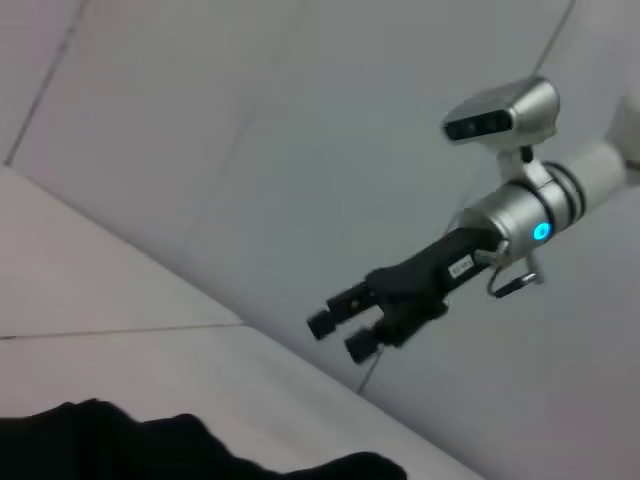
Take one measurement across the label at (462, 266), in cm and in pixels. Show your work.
Actual size ≈ 2.4 cm
Endpoints: (450, 274), (472, 260)
Size in pixels = √((472 − 450)² + (274 − 260)²) = 26 px
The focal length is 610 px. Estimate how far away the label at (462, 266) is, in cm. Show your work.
Distance from the camera = focal length × actual size ÷ size in pixels = 610 × 2.4 ÷ 26 = 56.3 cm
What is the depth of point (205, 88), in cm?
103.8
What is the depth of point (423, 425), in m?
0.881
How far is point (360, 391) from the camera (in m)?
0.909
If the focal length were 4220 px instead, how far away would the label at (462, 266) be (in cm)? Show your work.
Distance from the camera = focal length × actual size ÷ size in pixels = 4220 × 2.4 ÷ 26 = 389.5 cm
